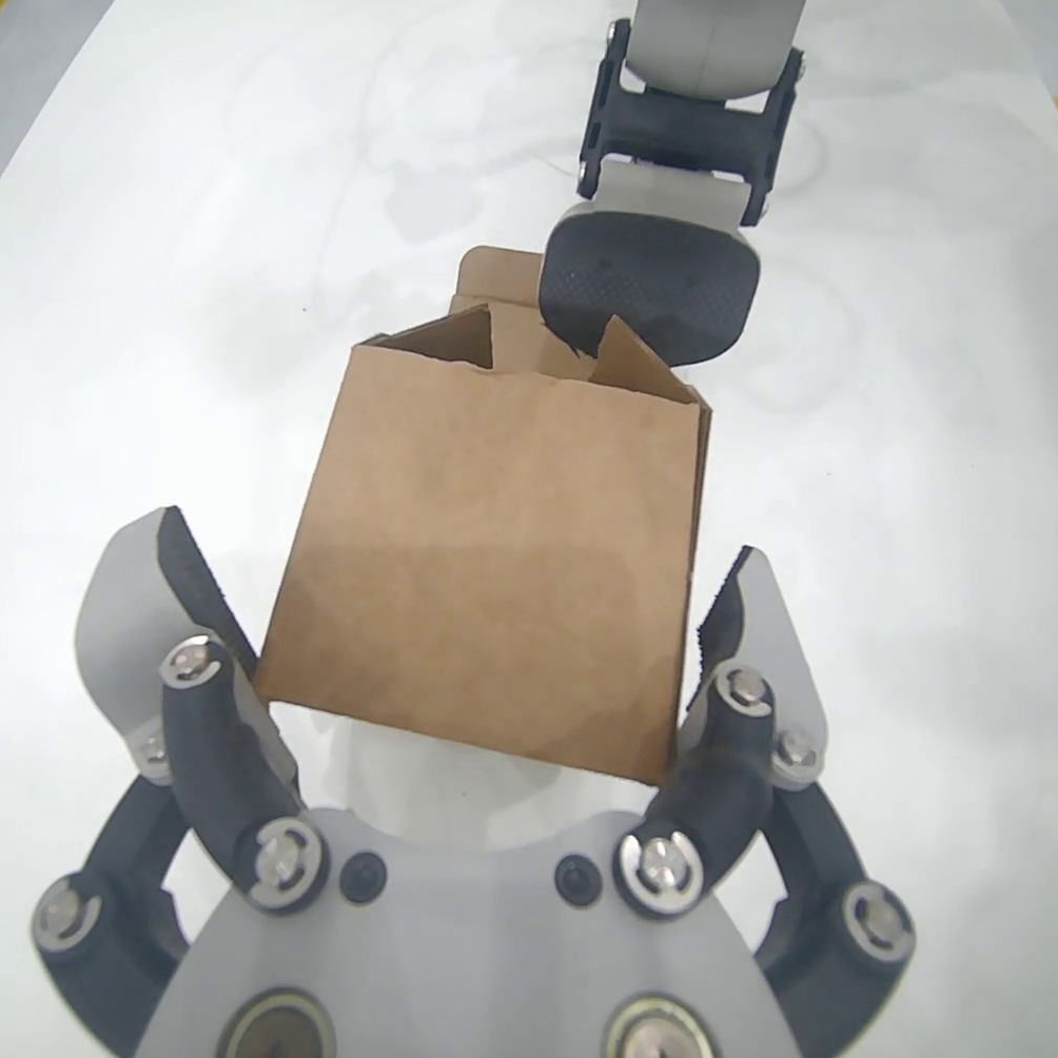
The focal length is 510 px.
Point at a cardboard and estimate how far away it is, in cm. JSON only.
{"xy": [488, 579], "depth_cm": 10.5}
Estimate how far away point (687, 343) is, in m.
0.14
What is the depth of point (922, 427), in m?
0.20
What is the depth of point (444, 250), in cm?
22.2
